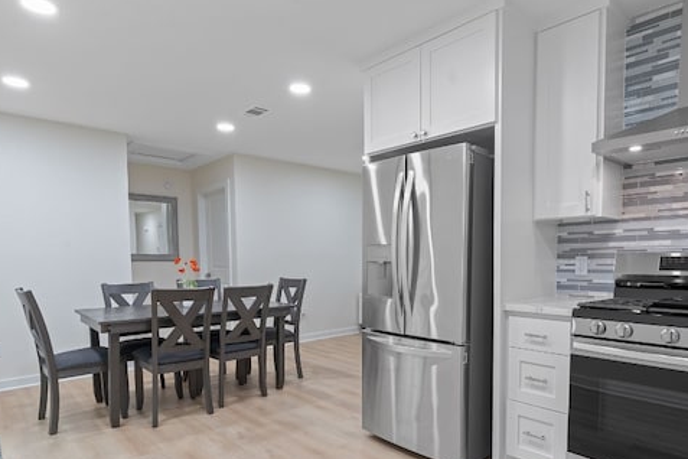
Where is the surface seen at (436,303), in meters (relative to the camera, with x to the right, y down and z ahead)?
(0.52, 0.42, 2.40)

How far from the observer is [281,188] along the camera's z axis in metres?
6.18

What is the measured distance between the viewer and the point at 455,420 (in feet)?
7.53

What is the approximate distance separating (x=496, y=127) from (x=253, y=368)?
3627mm

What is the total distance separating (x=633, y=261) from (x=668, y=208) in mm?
339

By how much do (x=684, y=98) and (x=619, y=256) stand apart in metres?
0.84

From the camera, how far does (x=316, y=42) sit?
2819 mm

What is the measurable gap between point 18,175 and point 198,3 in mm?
2976

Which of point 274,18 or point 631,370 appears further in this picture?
point 274,18

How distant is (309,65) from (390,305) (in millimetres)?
1770

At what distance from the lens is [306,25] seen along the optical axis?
2619mm

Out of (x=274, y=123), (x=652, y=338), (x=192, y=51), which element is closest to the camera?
(x=652, y=338)

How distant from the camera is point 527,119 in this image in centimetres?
251

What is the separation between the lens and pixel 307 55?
2999mm

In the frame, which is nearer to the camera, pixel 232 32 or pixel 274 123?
pixel 232 32

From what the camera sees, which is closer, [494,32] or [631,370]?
[631,370]

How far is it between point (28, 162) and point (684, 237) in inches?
206

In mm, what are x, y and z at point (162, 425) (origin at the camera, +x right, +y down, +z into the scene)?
(-1295, 1407, 3137)

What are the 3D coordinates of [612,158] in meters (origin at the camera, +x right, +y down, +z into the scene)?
(1.46, -0.39, 2.31)

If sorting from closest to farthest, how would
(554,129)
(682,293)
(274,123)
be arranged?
(682,293)
(554,129)
(274,123)

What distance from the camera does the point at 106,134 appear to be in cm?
473

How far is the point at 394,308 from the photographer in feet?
8.59

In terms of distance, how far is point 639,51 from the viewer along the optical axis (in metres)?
2.44
